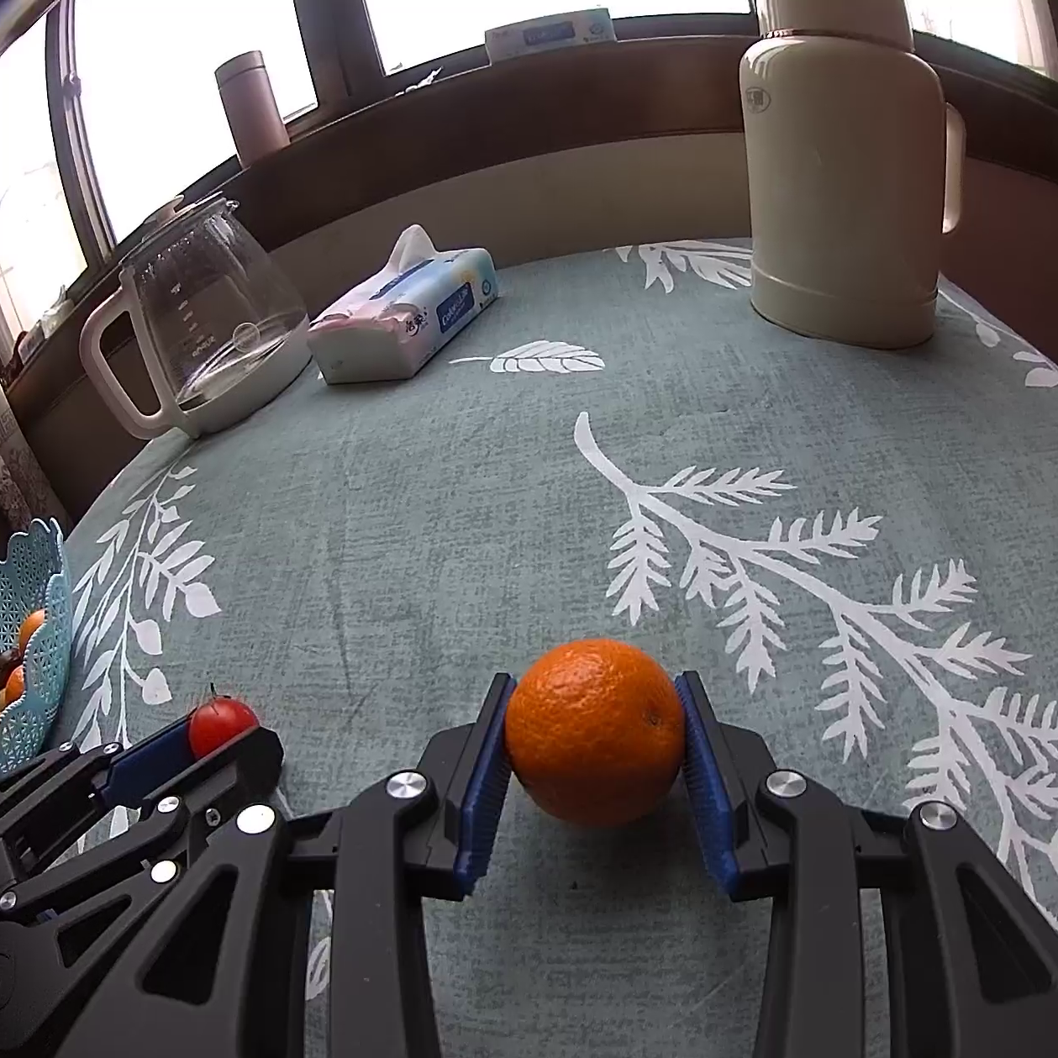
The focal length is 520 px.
[request] Moving rightward in the image from the orange located at (593, 729), is the gripper heading away from or toward the small red tomato located at (220, 718)?
[reply] away from
[request] Reading the objects left to right like words in a sentence, does the small red tomato located at (220, 718) come before or after the orange located at (593, 729)?
[reply] before
